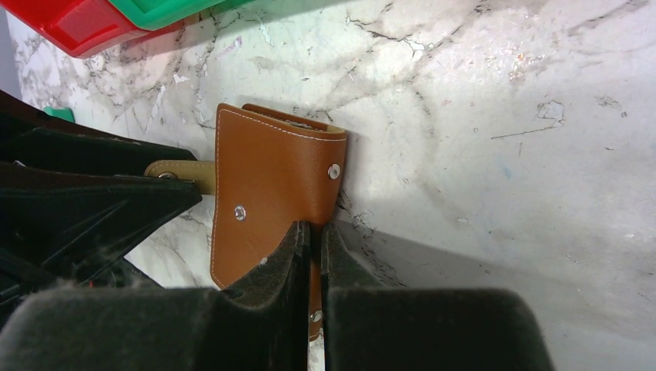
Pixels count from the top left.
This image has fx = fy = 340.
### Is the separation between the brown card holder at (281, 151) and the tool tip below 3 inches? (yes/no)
yes

